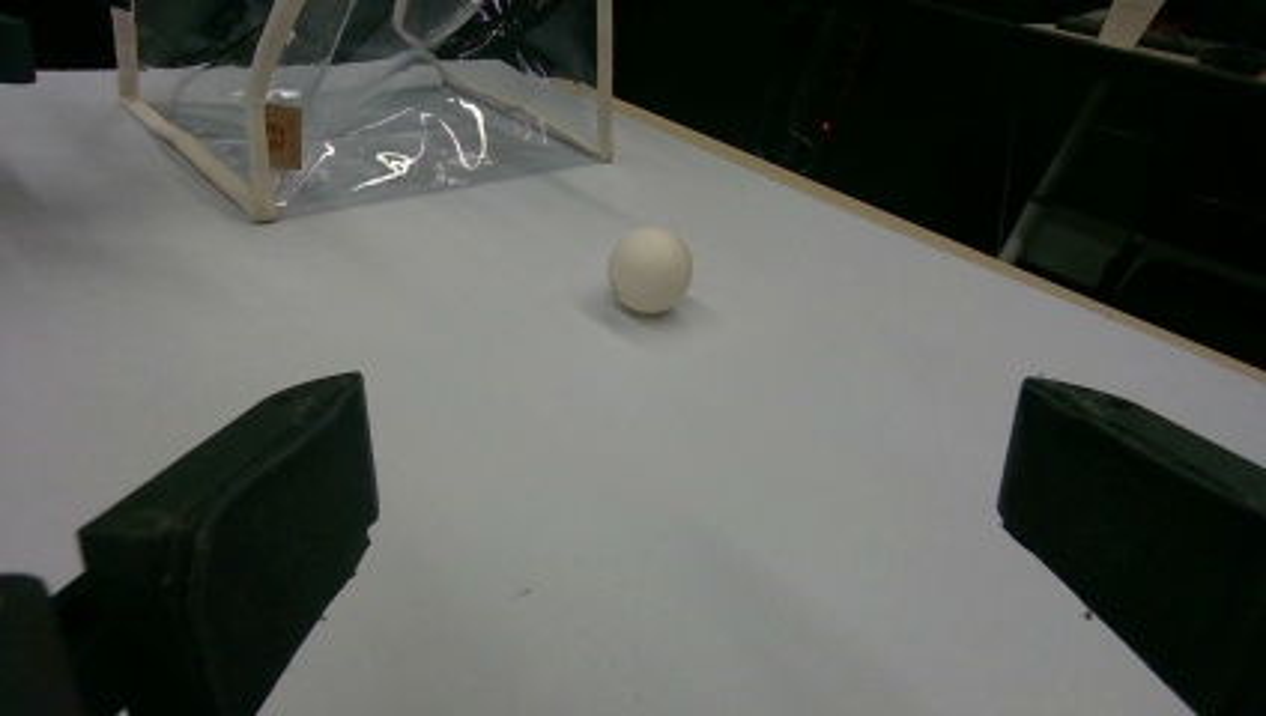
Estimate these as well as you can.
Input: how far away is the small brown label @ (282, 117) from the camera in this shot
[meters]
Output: 0.327 m
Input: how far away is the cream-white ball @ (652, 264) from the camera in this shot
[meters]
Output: 0.291 m
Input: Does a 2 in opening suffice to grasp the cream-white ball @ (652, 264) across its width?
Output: yep
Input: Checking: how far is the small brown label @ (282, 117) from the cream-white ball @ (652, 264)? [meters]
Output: 0.206 m
